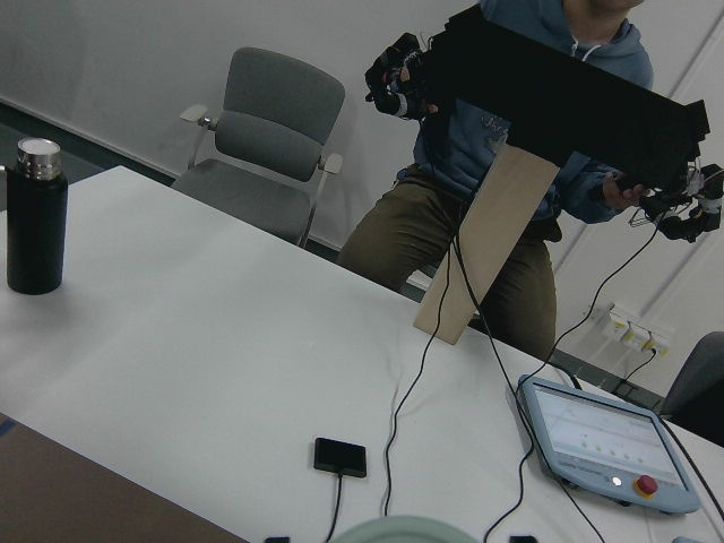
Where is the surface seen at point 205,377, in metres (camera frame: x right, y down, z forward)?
(-0.226, 0.149, 0.757)

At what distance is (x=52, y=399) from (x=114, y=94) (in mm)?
2155

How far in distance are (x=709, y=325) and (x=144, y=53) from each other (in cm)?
273.0

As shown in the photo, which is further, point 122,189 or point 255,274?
point 122,189

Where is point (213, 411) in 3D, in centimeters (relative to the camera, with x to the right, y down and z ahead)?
(-20.2, 18.7, 71.3)

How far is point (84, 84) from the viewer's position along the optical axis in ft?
7.934

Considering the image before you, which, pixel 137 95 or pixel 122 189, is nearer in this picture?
pixel 122 189

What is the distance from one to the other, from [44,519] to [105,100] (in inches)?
95.21

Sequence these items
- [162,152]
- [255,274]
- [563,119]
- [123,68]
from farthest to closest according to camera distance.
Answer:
[162,152] > [123,68] > [255,274] > [563,119]

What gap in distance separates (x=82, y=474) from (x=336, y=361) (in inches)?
18.11

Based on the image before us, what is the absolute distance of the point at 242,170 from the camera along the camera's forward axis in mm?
2066

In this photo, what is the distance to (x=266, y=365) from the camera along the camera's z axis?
0.817 m

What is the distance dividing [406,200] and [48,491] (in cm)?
98.1

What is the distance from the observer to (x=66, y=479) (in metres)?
0.469

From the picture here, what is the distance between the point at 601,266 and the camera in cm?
227.2

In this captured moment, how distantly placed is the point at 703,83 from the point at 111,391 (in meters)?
2.166

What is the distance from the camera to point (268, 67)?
6.433 ft

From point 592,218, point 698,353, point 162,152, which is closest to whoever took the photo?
point 592,218

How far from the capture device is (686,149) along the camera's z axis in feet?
2.661

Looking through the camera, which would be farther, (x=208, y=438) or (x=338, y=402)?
(x=338, y=402)

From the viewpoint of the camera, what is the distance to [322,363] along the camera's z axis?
2.844ft

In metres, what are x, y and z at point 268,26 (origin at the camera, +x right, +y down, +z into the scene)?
(-0.375, -0.993, 2.108)

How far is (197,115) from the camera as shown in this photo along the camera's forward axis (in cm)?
188.0
